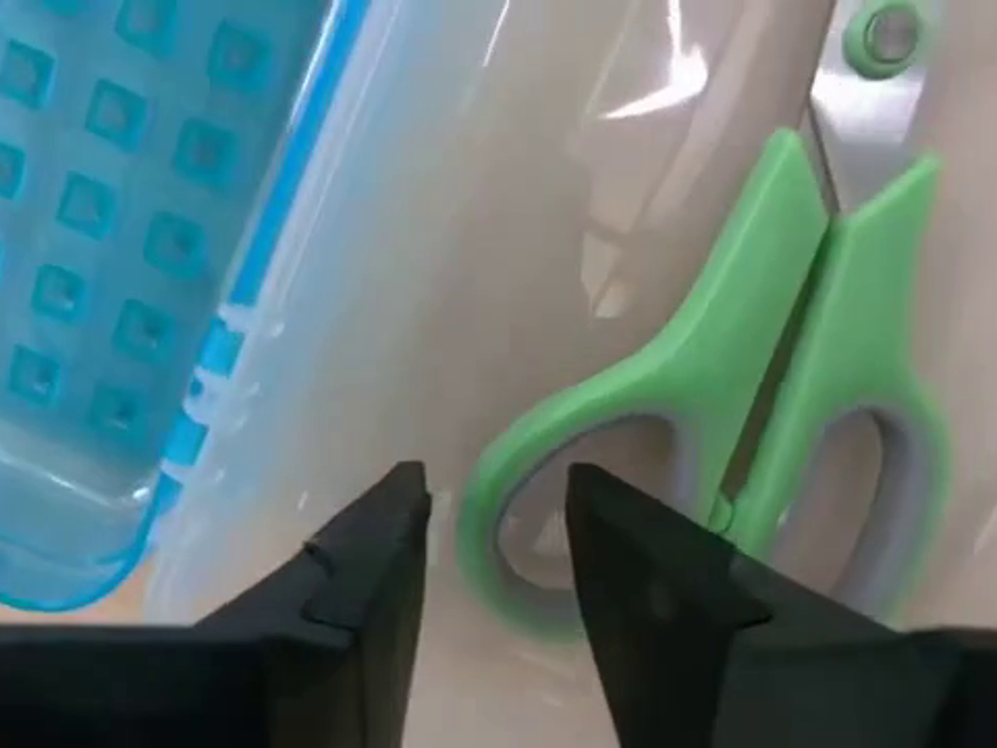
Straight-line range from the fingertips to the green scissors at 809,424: 48 millimeters.
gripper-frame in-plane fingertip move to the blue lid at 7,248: Left: 91 millimeters / up: 36 millimeters.
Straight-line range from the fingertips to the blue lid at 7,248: 101 millimeters.
